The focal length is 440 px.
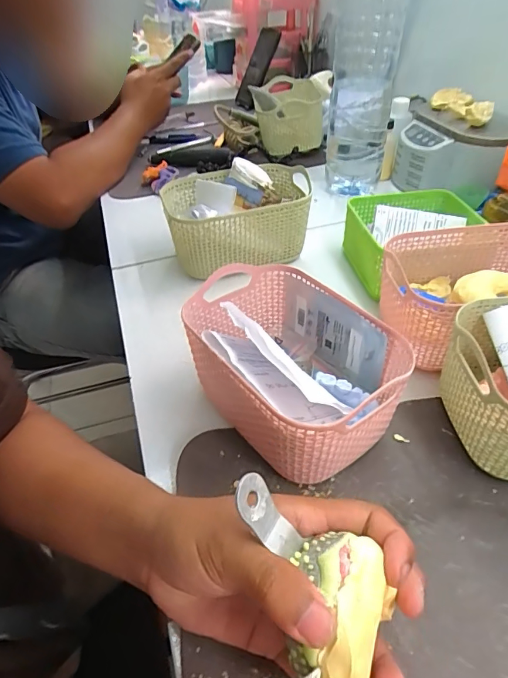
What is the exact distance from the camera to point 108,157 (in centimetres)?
72.6

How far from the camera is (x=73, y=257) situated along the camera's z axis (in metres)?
0.913

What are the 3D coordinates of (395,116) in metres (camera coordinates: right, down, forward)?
(0.223, -0.351, 0.689)

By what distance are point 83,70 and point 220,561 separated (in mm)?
1115

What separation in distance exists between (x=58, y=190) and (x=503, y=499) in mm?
673

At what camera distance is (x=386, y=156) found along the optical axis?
27.02 inches

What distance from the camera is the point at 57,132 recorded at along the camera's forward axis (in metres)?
1.077

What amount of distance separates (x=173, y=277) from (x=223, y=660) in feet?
1.291

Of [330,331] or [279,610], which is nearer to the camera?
[279,610]

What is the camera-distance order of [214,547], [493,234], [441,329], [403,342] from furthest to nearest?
1. [493,234]
2. [441,329]
3. [403,342]
4. [214,547]

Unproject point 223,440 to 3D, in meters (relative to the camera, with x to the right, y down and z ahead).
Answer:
(-0.024, 0.079, 0.343)

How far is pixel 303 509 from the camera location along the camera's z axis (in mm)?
226

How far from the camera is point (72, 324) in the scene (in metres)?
0.762

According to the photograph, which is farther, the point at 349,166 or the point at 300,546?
the point at 349,166

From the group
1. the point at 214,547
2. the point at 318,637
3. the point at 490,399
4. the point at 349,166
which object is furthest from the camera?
the point at 349,166

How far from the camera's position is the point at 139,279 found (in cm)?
53.1

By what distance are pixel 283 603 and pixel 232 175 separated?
18.57 inches

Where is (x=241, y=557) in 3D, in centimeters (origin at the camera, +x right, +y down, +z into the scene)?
(-0.6, 9.7, 19.4)

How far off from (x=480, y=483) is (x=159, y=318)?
333 millimetres

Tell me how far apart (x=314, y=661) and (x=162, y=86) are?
0.865m

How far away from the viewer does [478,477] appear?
314 millimetres

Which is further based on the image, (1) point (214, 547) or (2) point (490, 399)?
(2) point (490, 399)

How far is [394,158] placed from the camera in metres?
0.680
